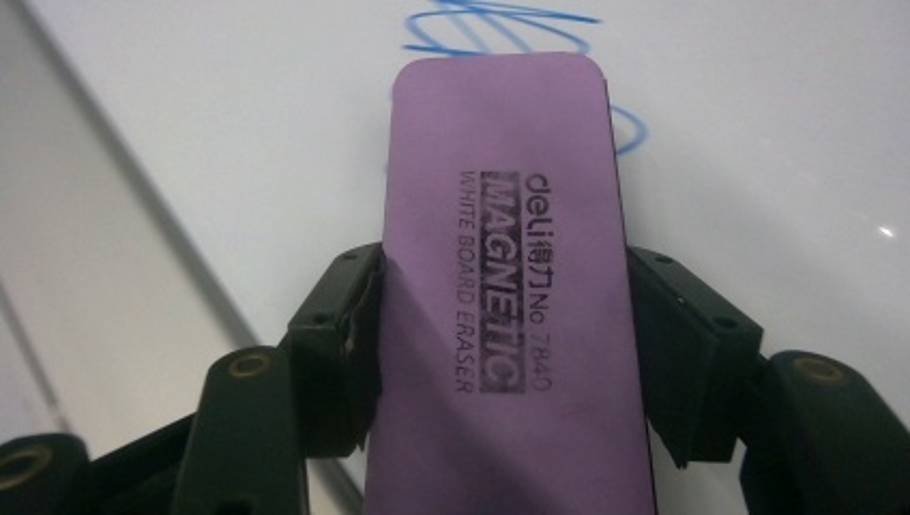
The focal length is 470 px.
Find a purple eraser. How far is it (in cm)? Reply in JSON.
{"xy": [509, 434], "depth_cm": 7.9}
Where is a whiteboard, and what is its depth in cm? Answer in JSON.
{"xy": [239, 89], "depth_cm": 15.1}
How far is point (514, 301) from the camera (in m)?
0.086
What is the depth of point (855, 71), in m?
0.137
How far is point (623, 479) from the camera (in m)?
0.076
